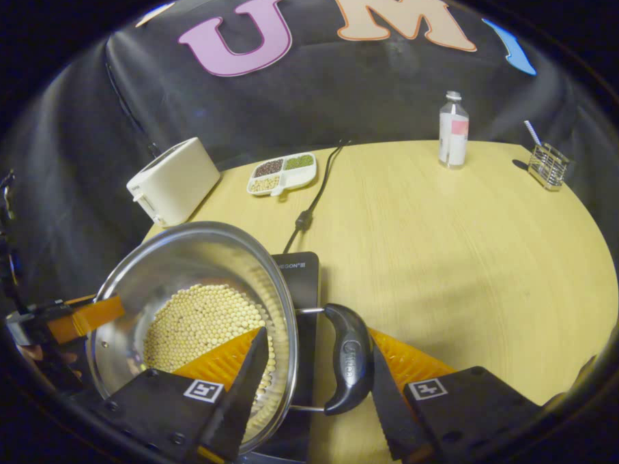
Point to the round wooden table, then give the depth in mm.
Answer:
(455, 250), 254 mm

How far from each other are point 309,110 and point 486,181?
1.506 ft

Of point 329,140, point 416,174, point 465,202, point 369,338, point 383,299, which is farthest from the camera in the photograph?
point 329,140

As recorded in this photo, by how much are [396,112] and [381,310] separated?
52.8 cm

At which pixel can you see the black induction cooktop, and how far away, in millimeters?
[297,273], 229 millimeters

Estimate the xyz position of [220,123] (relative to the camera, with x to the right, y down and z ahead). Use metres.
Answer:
(-0.252, -0.350, 0.513)

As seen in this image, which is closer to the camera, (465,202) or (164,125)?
(465,202)

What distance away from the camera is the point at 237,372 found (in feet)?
0.268

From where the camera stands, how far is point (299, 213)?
14.88 inches

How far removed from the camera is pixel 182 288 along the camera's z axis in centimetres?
23.0

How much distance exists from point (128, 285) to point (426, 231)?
1.362ft

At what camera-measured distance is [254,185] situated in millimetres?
456

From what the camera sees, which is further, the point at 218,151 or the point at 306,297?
the point at 218,151

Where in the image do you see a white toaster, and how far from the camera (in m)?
(172,180), 0.378 m

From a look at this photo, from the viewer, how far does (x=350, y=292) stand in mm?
251

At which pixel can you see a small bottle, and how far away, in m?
(453,130), 0.311 m

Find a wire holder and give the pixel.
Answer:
(548, 165)

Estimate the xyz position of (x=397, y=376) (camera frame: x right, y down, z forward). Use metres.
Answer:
(0.041, 0.075, 0.074)

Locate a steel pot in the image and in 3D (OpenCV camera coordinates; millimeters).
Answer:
(183, 258), at (-144, 32, 218)

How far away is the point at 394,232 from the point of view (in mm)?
302

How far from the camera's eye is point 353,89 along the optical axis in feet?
1.384

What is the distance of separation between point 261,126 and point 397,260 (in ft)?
1.690

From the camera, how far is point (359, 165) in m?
0.457
